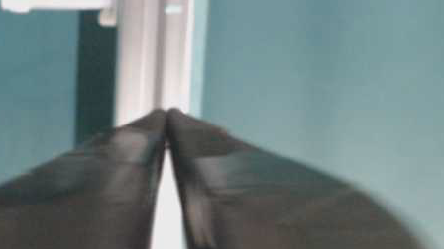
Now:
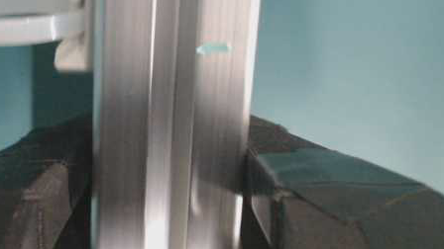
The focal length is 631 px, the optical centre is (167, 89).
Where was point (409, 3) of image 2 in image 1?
[294, 6]
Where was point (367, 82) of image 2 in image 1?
[273, 52]
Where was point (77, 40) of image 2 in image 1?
[110, 11]
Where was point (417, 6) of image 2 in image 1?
[299, 7]
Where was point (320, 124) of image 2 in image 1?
[247, 78]
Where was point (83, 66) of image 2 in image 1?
[113, 23]
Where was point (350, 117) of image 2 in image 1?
[264, 74]
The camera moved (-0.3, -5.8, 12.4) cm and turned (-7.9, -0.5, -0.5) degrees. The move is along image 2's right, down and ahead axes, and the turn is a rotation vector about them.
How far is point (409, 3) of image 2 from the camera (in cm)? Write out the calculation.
Match in image 1: (294, 6)
Lens distortion: small
With the camera's turn undone = (294, 6) rotated by (7.9, 0.5, 0.5) degrees = (305, -84)
Disparity in x = 305 − 409 = -104 px
Pixels from centre = 305 − 167 = 138 px
Depth = (focal length × move right − pixels from centre × move ahead) ÷ disparity = (631 × (-0.3) − 138 × 12.4) ÷ (-104) = (-189.3 − 1711.2) ÷ (-104) = -1900.5 ÷ (-104) = 18.3 cm
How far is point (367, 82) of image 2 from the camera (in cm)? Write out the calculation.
Match in image 1: (273, 52)
Lens distortion: small
With the camera's turn undone = (273, 52) rotated by (7.9, 0.5, 0.5) degrees = (281, -36)
Disparity in y = -36 − 82 = -118 px
Pixels from centre = -36 − 89 = -125 px
Depth = (focal length × move down − pixels from centre × move ahead) ÷ disparity = (631 × (-5.8) − (-125) × 12.4) ÷ (-118) = (-3659.8 − (-1550)) ÷ (-118) = -2109.8 ÷ (-118) = 17.9 cm
